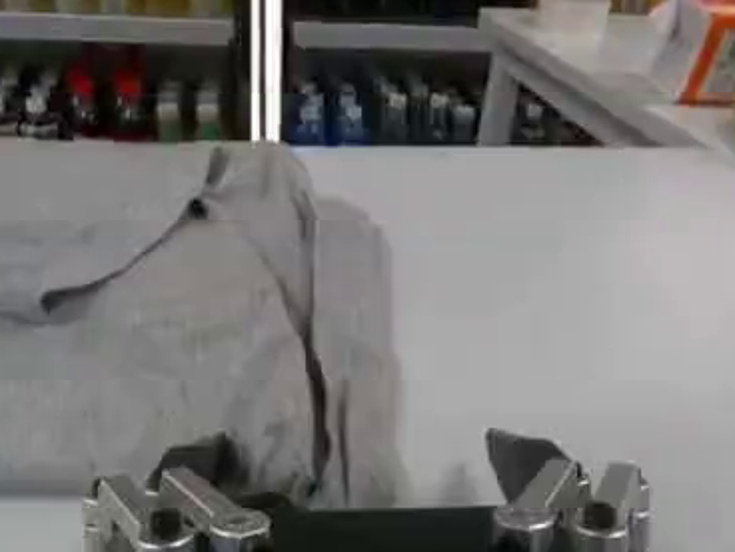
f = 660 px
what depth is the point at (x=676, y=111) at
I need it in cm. Close to 64.9 centimetres.
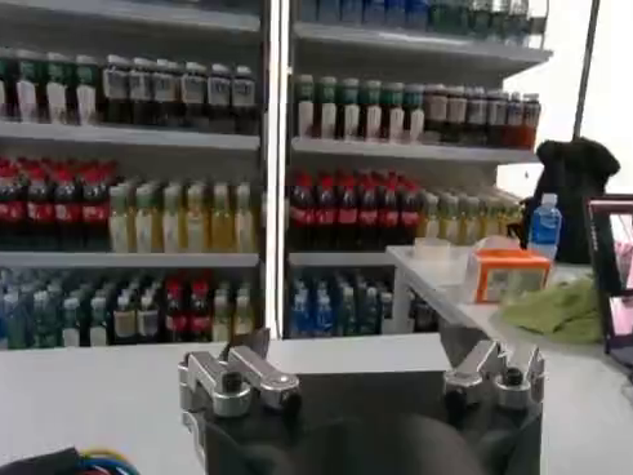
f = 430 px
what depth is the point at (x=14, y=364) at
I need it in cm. Close to 54.3 centimetres.
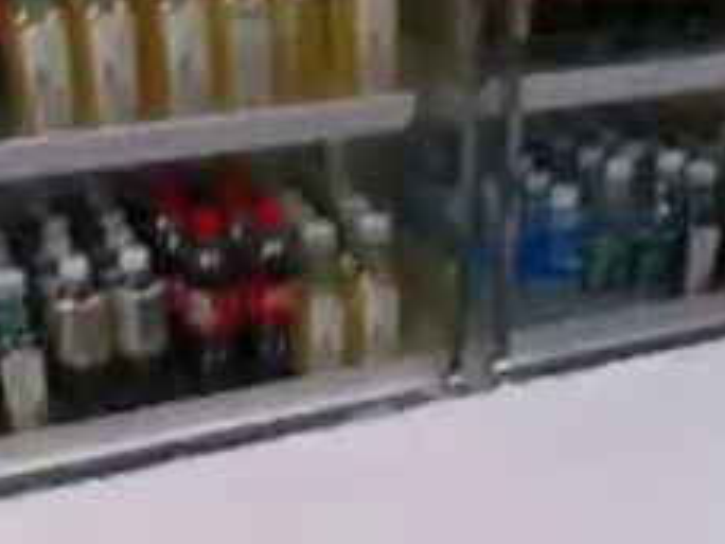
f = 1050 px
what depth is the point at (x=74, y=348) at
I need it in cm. Close to 115.9 centimetres.
